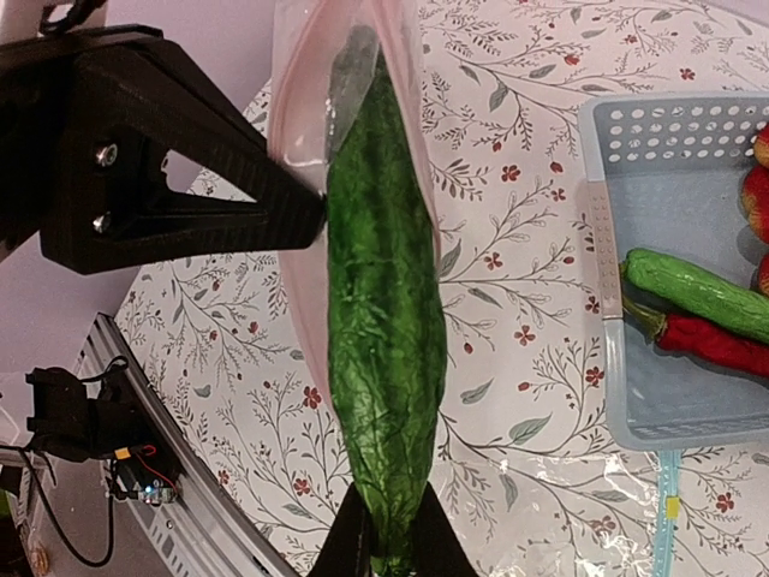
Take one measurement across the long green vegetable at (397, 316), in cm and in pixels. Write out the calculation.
True span ≈ 2.5 cm
Edge pixels: (329, 317), (442, 316)
Span in pixels = √((442 - 329)² + (317 - 316)²) = 113 px
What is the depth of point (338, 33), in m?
0.09
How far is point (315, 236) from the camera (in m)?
0.12
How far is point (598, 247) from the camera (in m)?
0.19
